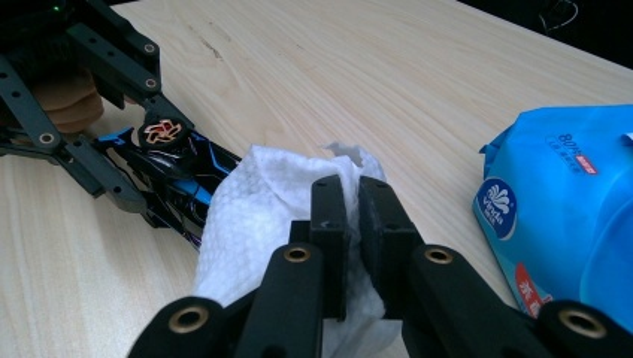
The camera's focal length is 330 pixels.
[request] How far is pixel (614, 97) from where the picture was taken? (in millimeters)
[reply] 293 mm.
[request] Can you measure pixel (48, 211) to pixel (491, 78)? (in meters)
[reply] 0.373 m.
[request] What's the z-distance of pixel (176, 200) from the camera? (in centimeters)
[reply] 15.0 cm.
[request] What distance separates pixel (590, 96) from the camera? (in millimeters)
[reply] 293 mm.
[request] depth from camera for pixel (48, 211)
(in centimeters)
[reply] 19.9 cm.
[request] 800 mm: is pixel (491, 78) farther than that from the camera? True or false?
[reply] False.
